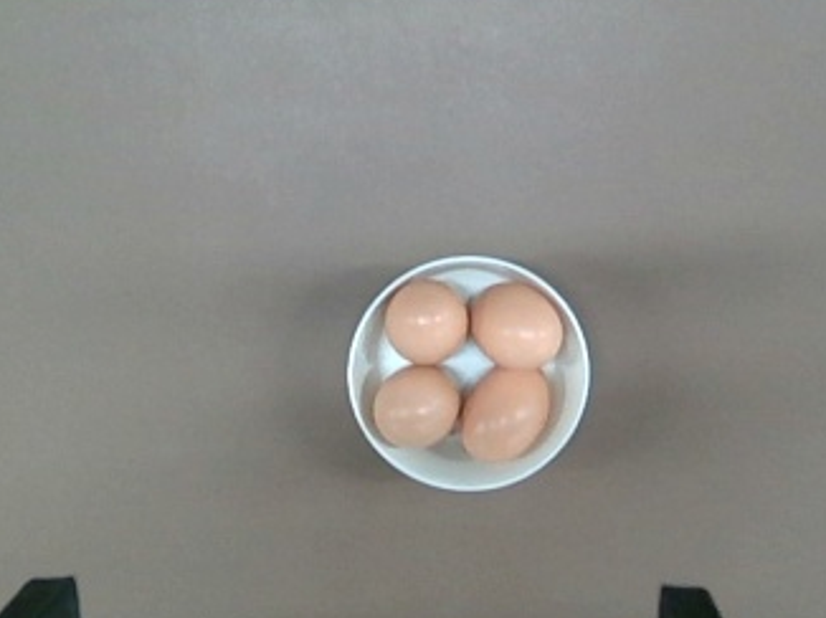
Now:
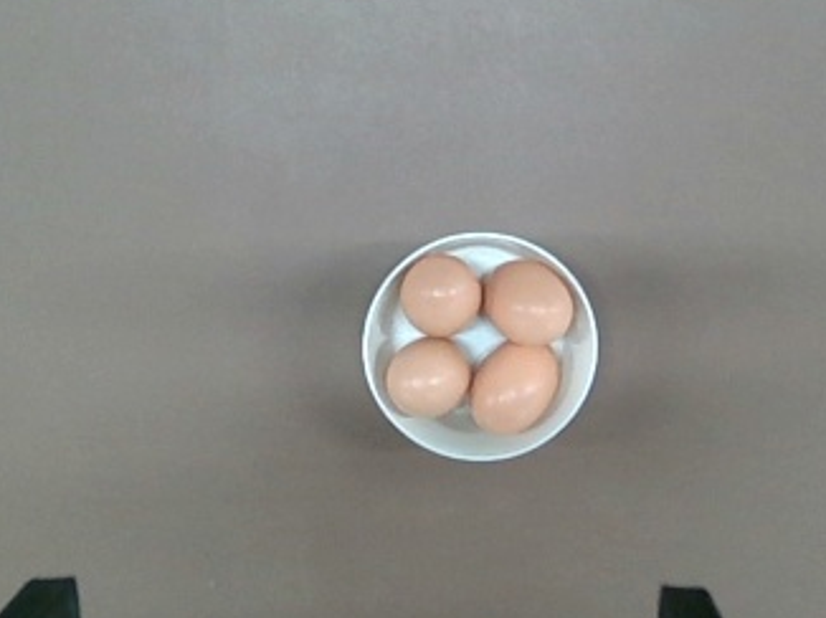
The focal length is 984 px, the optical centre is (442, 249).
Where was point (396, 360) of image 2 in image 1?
[383, 390]
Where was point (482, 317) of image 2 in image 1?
[470, 343]
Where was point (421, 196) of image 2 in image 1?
[404, 218]
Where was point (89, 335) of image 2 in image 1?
[69, 372]
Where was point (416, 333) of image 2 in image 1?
[403, 361]
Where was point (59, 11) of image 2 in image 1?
[26, 41]
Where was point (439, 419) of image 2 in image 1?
[430, 448]
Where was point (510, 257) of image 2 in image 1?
[496, 279]
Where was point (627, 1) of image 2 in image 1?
[607, 12]
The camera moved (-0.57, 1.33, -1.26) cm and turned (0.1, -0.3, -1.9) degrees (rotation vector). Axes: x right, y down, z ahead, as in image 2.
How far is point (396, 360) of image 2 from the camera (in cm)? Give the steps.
In image 1: (383, 390)
Lens distortion: small
Corrected for the turn = (383, 390) rotated by (-0.1, 0.3, 1.9) degrees = (383, 390)
Shift in y = 390 - 360 = 30 px
Pixels from centre = 390 - 249 = 141 px
Depth = (focal length × move down - pixels from centre × move ahead) / shift = (984 × 1.33 - 141 × (-1.26)) / 30 = (1308.72 - (-177.66)) / 30 = 1486.38 / 30 = 49.5 cm
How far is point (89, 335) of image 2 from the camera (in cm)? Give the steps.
In image 1: (69, 372)
Lens distortion: small
Corrected for the turn = (69, 372) rotated by (-0.1, 0.3, 1.9) degrees = (71, 361)
Shift in y = 361 - 335 = 26 px
Pixels from centre = 361 - 249 = 112 px
Depth = (focal length × move down - pixels from centre × move ahead) / shift = (984 × 1.33 - 112 × (-1.26)) / 26 = (1308.72 - (-141.12)) / 26 = 1449.84 / 26 = 55.8 cm
